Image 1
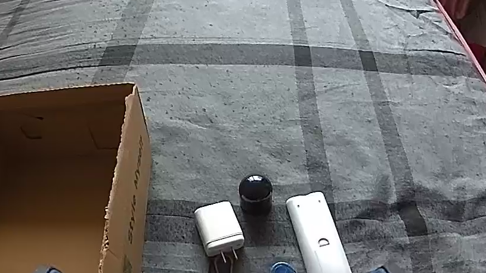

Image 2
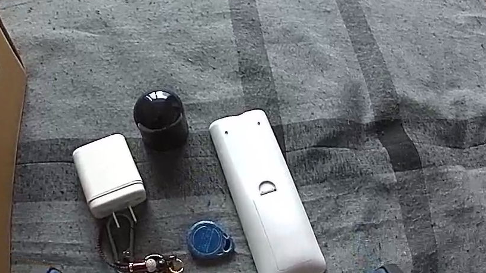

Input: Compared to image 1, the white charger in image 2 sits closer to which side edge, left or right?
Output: left
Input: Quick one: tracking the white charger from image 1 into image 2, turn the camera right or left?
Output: left
